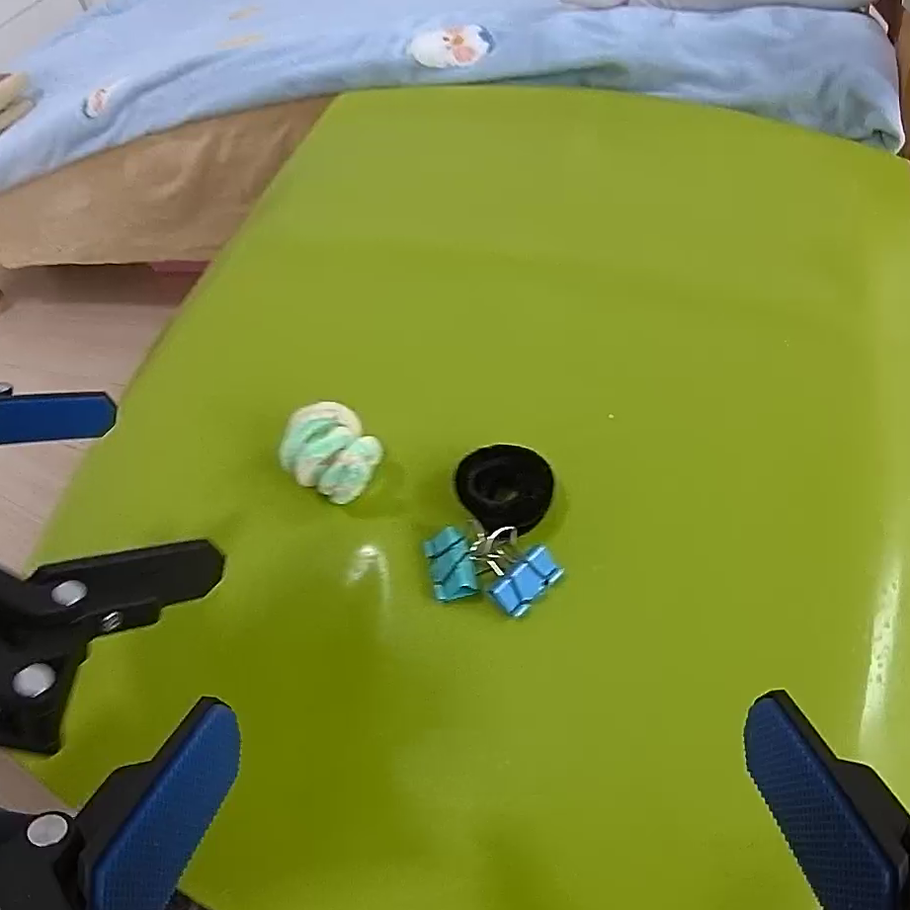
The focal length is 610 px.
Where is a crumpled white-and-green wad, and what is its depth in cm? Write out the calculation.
Pixel: (330, 455)
Edges: (307, 489), (352, 410)
Size in pixels = sqrt((352 - 307)^2 + (489 - 410)^2) = 91 px
Real size ≈ 3.7 cm
Depth = focal length * real size / size in pixels = 610 * 3.7 / 91 = 24.8 cm
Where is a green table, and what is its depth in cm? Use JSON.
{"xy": [637, 286], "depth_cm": 28.9}
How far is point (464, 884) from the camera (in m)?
0.183
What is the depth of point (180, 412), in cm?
29.6
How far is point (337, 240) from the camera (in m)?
0.340
